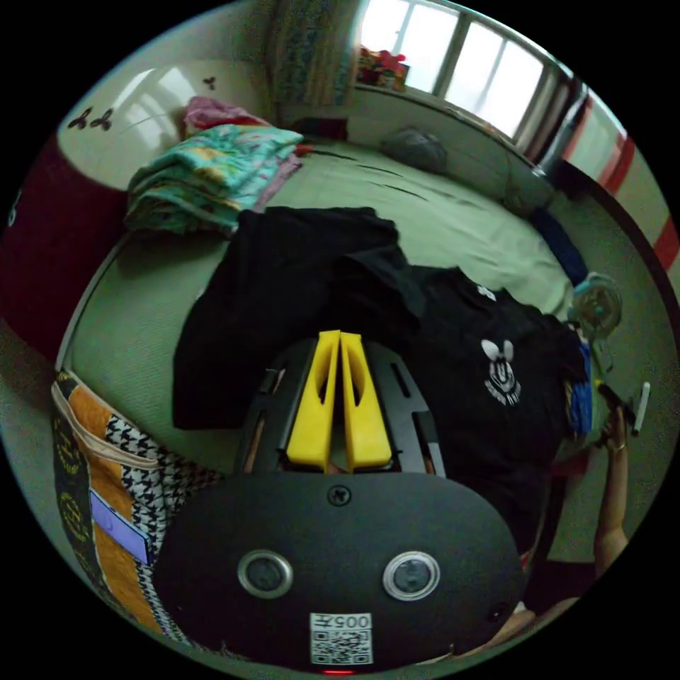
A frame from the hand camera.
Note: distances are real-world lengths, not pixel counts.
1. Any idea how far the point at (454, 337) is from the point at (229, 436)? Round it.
Approximately 38 centimeters
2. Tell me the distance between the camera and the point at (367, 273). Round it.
Approximately 21 centimeters
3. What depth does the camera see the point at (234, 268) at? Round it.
Approximately 18 centimeters
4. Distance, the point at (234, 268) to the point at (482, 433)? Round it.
Approximately 41 centimeters
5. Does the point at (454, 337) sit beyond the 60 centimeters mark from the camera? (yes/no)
No
